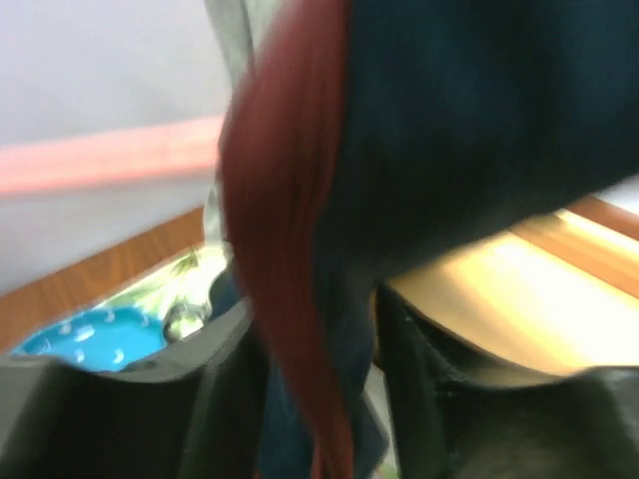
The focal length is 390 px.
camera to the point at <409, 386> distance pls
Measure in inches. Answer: Around 3.6 in
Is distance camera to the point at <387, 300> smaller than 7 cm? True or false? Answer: False
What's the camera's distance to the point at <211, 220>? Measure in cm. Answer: Around 48.9 cm
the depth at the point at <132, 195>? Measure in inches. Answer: Around 22.3 in
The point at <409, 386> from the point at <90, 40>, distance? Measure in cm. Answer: Around 54.7 cm
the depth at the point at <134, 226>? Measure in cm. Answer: Around 57.1 cm
